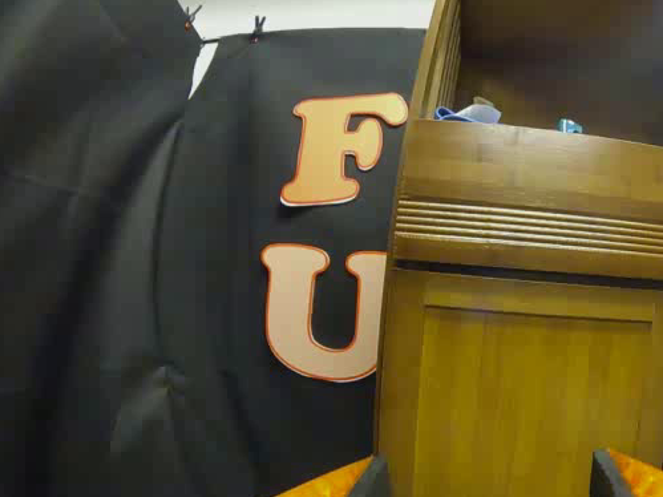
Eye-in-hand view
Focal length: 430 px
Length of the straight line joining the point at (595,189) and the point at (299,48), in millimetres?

Straight line: 973 mm.

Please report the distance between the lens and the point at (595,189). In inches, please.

About 12.0 in from the camera.

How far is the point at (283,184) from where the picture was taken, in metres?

About 0.924 m from the camera.

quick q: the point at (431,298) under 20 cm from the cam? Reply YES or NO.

NO

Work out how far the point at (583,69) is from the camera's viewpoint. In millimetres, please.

Depth: 666 mm.

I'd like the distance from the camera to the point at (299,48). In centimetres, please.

That's 103.7 cm.

